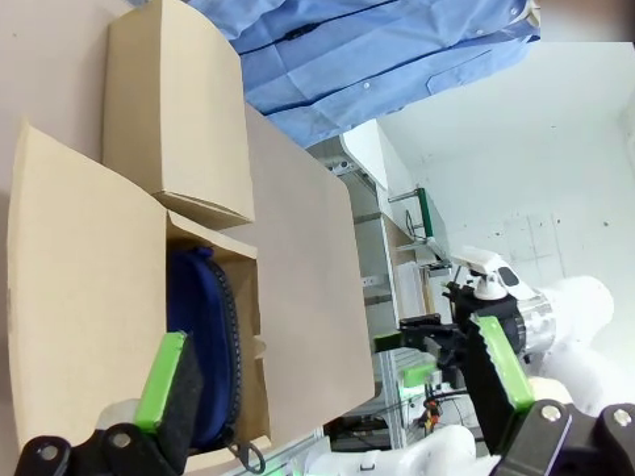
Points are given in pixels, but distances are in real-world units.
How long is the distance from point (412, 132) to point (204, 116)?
3.496 meters

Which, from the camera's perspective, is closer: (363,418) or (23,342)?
(23,342)

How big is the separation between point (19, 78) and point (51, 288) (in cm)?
25.0

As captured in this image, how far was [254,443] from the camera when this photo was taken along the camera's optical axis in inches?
19.66

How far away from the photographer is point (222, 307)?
0.476 metres

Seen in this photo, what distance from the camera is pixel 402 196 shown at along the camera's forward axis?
8.570 feet

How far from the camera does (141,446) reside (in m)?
0.089

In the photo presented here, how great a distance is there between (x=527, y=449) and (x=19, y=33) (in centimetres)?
50.9

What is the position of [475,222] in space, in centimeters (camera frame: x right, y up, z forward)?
(128.4, 11.5, 374.1)

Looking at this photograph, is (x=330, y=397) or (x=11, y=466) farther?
(x=330, y=397)

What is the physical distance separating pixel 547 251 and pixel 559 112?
1131 millimetres

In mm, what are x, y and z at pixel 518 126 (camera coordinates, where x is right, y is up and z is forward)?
(1670, 904, 3640)

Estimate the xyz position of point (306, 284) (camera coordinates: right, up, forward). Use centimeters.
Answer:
(-2.1, -9.3, 94.1)

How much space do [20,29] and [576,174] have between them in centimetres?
395.0

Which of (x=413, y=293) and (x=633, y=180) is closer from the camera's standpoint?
(x=413, y=293)

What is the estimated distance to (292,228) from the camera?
929 mm

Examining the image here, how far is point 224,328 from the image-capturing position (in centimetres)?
46.7

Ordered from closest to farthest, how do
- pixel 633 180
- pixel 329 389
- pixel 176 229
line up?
pixel 176 229 → pixel 329 389 → pixel 633 180

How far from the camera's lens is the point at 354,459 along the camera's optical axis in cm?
103.7

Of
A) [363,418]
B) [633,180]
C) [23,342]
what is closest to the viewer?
[23,342]

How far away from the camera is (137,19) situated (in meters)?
0.479

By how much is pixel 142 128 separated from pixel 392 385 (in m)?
1.846

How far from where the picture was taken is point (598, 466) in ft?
0.273
